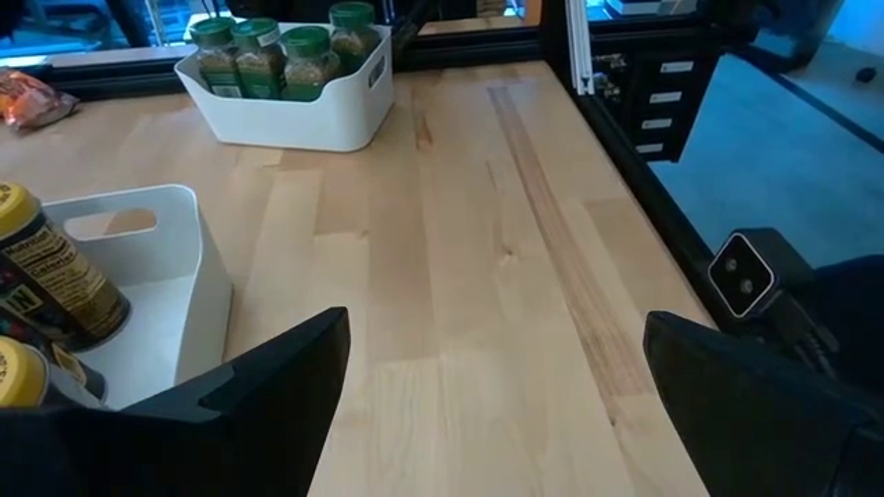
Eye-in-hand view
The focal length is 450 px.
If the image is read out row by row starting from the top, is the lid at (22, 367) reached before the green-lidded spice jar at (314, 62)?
no

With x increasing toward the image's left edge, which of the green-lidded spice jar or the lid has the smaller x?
the green-lidded spice jar

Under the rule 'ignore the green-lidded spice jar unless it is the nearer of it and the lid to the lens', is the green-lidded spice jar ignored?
yes

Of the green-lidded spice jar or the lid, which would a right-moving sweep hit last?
the green-lidded spice jar

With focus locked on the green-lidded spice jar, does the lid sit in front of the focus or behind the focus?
in front of the focus

